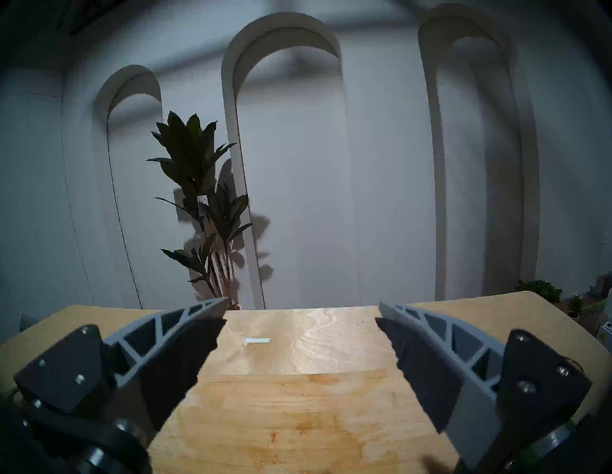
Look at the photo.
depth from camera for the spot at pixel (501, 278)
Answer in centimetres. approx. 161.1 cm
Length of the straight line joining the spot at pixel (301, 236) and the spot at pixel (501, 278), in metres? approx. 1.596 m
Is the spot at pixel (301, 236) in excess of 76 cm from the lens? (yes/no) yes
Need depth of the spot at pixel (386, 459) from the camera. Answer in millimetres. approx. 157 mm
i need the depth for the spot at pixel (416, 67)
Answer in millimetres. approx. 1263 mm
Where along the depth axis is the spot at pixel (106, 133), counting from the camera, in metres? approx. 1.789 m
